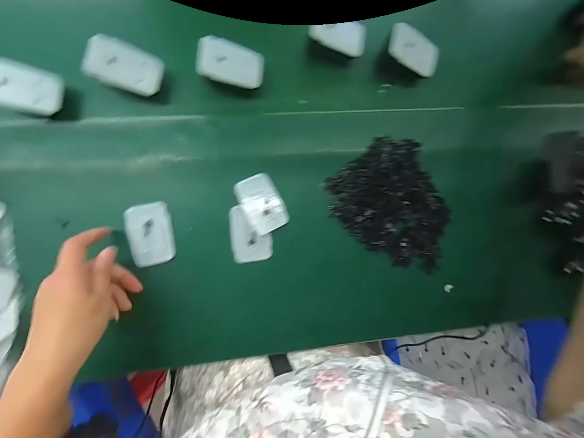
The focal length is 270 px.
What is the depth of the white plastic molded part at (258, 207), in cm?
32.9
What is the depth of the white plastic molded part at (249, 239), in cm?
32.7
